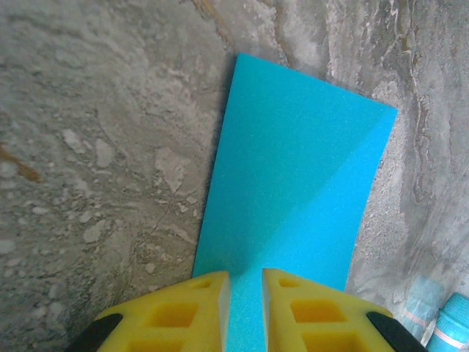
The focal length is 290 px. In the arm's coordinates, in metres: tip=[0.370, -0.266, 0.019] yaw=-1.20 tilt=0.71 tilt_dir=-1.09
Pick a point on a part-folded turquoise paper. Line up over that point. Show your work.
Part-folded turquoise paper: pixel (303, 141)
Where the gripper would land: (237, 280)
Error right in the image ~ 0.027 m
Error up in the image ~ 0.043 m
Image right, in the arm's axes = (cos(yaw), sin(yaw)) = (cos(-1.20), sin(-1.20)) = (0.362, -0.932)
Image up, in the arm's axes = (-sin(yaw), cos(yaw)) = (0.932, 0.362)
Move = error right * image right + error up * image up = 0.027 * (0.362, -0.932) + 0.043 * (0.932, 0.362) = (0.050, -0.010) m
Target = tip + move = (0.370, -0.266) + (0.050, -0.010) = (0.420, -0.276) m
Distance to move = sqrt(0.050**2 + (-0.010)**2) = 0.051 m
Lined up before moving (within 0.02 m)? 0.051 >= 0.02, so no
